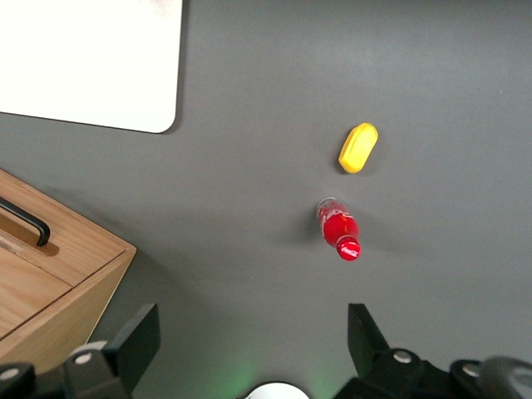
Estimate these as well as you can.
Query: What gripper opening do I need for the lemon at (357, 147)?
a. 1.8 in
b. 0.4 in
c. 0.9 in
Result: a.
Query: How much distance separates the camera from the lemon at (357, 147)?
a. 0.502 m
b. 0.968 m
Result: a.
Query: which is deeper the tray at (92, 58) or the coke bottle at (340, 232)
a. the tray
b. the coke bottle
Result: a.
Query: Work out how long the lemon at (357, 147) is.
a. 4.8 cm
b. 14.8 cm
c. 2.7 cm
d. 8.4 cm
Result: d.
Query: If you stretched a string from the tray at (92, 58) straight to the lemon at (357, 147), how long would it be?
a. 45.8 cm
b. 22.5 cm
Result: a.
